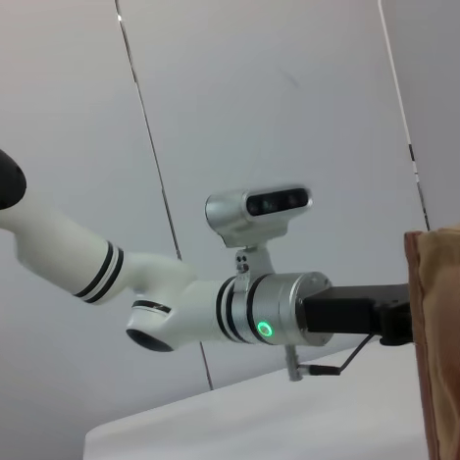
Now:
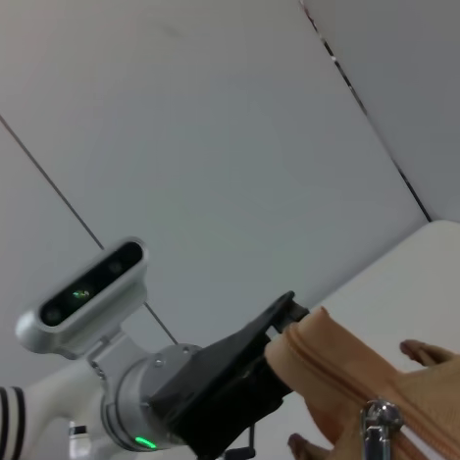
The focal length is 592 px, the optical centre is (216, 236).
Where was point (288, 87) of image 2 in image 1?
[373, 167]
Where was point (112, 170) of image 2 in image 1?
[210, 174]
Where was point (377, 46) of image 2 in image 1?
out of view
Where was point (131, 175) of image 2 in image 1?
[224, 184]
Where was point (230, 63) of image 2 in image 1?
[334, 129]
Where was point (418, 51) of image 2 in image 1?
out of view
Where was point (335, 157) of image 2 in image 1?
[392, 238]
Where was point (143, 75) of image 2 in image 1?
[264, 111]
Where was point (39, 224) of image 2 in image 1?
[135, 193]
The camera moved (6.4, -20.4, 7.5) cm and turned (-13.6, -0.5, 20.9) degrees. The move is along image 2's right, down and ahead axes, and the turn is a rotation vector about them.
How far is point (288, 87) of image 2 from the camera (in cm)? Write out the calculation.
Same point in image 1: (373, 167)
Lens distortion: small
With the camera's turn undone = (373, 167) rotated by (13.6, 0.5, -20.9) degrees = (325, -38)
Disparity in y = -38 - 87 = -125 px
Pixels from centre = -38 - 236 = -274 px
Depth = (focal length * move down - pixels from centre * move ahead) / disparity = (592 * (-20.4) - (-274) * 7.5) / (-125) = (-12076.8 - (-2055)) / (-125) = -10021.8 / (-125) = 80.2 cm
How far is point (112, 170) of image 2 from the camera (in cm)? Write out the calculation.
Same point in image 1: (210, 174)
Lens distortion: small
With the camera's turn undone = (210, 174) rotated by (13.6, 0.5, -20.9) degrees = (166, 35)
Disparity in y = 35 - 170 = -135 px
Pixels from centre = 35 - 236 = -201 px
Depth = (focal length * move down - pixels from centre * move ahead) / disparity = (592 * (-20.4) - (-201) * 7.5) / (-135) = (-12076.8 - (-1507.5)) / (-135) = -10569.3 / (-135) = 78.3 cm
